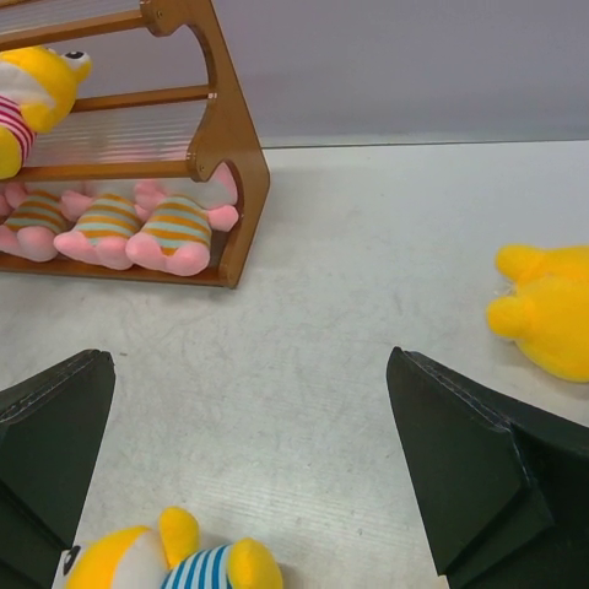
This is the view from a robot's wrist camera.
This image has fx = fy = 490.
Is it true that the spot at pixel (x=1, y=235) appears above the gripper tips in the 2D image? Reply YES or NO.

YES

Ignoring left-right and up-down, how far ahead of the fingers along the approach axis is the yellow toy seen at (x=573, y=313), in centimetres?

15

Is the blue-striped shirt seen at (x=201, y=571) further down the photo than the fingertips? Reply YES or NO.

YES

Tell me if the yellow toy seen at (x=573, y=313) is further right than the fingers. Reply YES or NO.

YES

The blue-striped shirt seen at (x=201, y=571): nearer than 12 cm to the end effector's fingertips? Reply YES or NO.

NO

